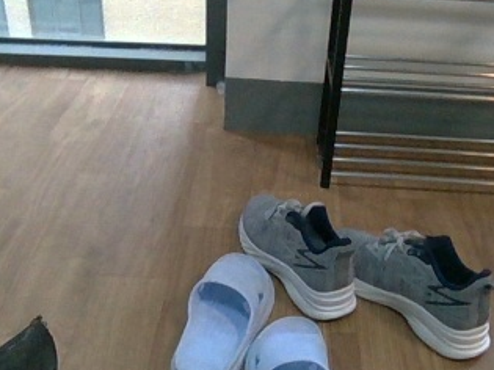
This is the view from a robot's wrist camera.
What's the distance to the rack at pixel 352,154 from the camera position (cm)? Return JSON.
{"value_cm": 129.7}
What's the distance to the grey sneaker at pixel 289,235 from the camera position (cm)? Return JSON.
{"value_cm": 89.5}
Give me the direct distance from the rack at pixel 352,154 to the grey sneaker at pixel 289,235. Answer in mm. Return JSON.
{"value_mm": 457}
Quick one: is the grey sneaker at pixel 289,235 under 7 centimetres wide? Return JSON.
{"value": false}
